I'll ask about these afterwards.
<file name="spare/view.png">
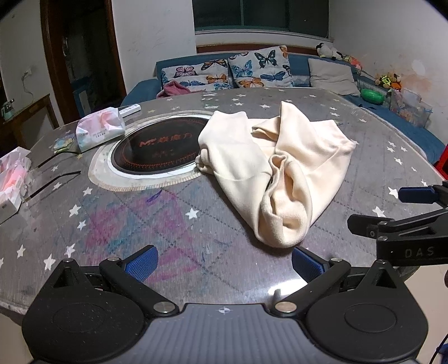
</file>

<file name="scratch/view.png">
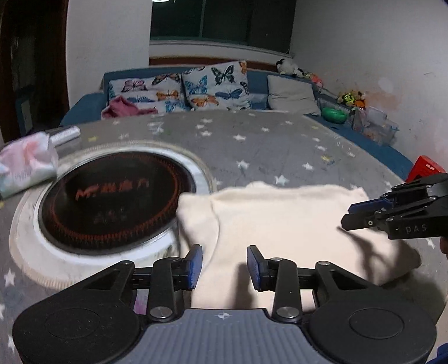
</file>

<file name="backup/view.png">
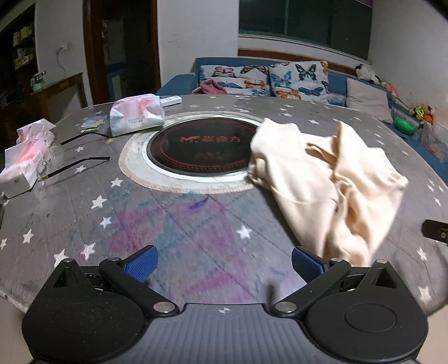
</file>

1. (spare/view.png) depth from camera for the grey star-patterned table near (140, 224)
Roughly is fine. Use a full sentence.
The grey star-patterned table near (140, 224) lies at roughly 24 centimetres from the camera.
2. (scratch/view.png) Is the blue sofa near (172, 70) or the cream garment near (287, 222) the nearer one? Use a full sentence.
Looking at the blue sofa near (172, 70) and the cream garment near (287, 222), what sits nearer the lens is the cream garment.
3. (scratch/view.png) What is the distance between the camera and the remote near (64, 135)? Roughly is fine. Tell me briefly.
The remote near (64, 135) sits 39 centimetres from the camera.
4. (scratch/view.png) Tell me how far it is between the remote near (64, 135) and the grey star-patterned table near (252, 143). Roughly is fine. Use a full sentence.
Measured in 3D, the distance from the remote near (64, 135) to the grey star-patterned table near (252, 143) is 42 centimetres.
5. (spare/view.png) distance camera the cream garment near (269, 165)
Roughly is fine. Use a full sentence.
Looking through the camera, the cream garment near (269, 165) is about 24 centimetres away.
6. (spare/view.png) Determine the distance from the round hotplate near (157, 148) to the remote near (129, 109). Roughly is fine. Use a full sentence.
The estimated distance from the remote near (129, 109) to the round hotplate near (157, 148) is 29 centimetres.
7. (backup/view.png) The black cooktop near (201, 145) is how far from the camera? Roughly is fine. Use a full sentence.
The scene depth at the black cooktop near (201, 145) is 36 centimetres.
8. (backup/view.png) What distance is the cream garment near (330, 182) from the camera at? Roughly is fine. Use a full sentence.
The cream garment near (330, 182) appears at a camera distance of 21 centimetres.
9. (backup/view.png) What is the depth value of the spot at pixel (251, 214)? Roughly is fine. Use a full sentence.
In camera coordinates, the spot at pixel (251, 214) has a depth of 23 centimetres.
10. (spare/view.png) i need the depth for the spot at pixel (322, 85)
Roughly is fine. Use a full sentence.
The scene depth at the spot at pixel (322, 85) is 177 centimetres.
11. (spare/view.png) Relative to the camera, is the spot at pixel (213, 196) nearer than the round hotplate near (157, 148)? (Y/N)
Y
